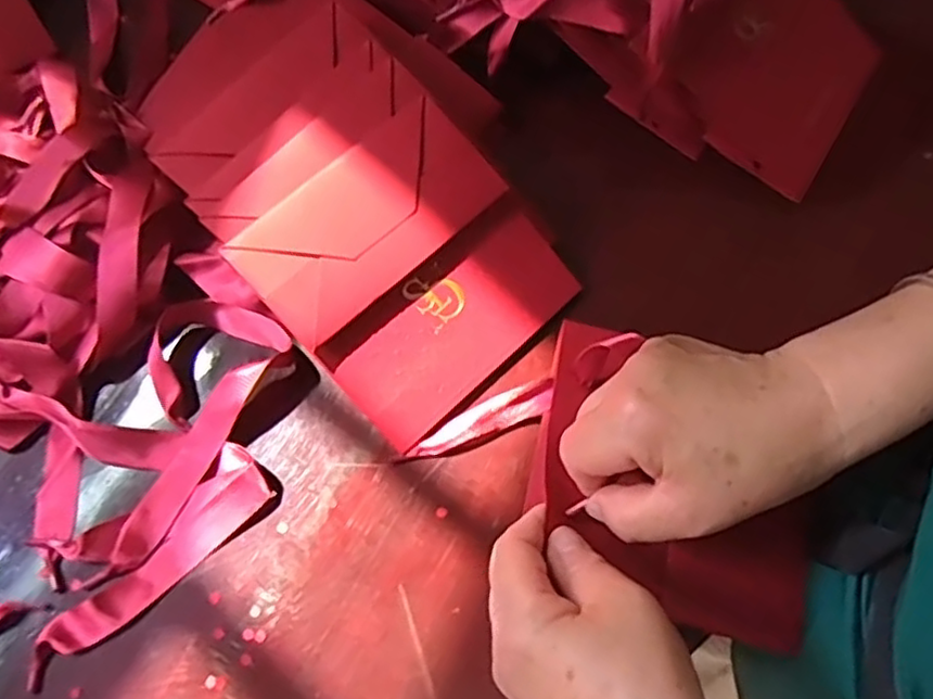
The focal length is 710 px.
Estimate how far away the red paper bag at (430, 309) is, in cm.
37.9
